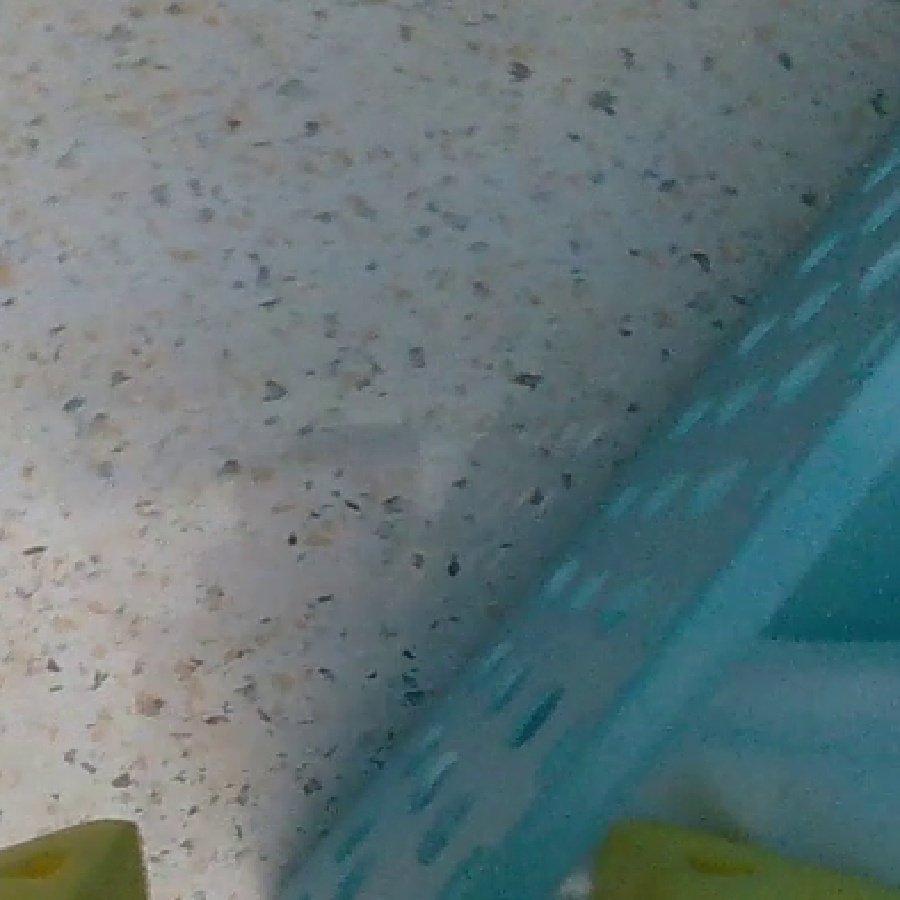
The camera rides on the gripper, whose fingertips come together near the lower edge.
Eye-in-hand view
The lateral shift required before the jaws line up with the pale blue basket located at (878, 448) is 3.9 cm right.
